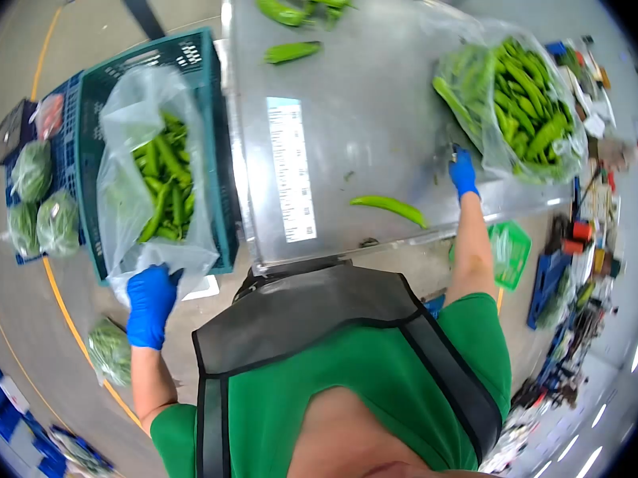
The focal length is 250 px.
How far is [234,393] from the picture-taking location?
0.20 meters

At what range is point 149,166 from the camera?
51.5 cm

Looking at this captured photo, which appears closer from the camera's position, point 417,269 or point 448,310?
point 448,310

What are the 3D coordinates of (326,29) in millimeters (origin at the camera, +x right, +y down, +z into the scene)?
(28, -516, 439)

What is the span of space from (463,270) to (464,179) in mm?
244

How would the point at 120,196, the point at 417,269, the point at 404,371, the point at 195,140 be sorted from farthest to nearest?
1. the point at 417,269
2. the point at 120,196
3. the point at 195,140
4. the point at 404,371

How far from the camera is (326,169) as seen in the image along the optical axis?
51.0cm

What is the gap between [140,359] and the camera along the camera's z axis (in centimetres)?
24.5

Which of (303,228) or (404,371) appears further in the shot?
(303,228)

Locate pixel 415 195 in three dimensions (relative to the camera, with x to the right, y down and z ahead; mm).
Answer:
(243, -107, 574)

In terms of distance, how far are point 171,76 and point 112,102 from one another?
111 mm

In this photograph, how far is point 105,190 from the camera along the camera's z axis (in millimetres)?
421

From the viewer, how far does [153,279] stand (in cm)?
29.3

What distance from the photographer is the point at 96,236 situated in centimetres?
42.9

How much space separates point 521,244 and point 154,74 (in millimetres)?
2342

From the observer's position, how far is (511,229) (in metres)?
1.45

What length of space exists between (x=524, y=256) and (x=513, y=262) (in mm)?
147

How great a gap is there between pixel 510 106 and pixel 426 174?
0.30 m

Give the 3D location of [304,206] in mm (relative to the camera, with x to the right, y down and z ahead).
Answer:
(-30, -69, 513)

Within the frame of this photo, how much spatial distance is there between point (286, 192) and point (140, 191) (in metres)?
0.32

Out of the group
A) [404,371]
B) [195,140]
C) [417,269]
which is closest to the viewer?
[404,371]

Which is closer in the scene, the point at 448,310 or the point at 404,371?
the point at 404,371

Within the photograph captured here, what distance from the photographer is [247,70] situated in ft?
1.33
